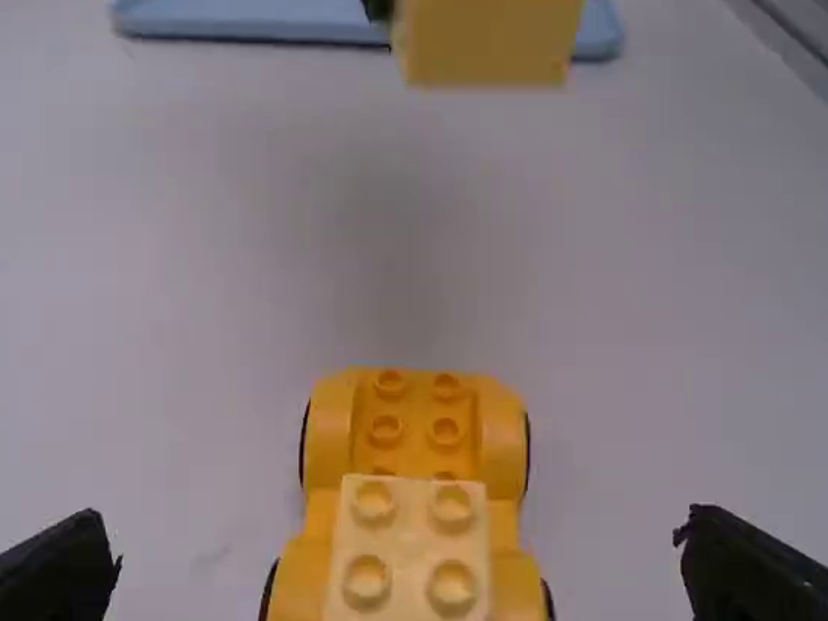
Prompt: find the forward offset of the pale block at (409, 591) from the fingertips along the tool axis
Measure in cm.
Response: 0.7 centimeters.

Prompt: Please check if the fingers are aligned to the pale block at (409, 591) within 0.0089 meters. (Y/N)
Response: N.

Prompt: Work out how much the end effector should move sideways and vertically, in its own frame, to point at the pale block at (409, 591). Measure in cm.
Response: Right by 0.2 centimeters, down by 2.1 centimeters.

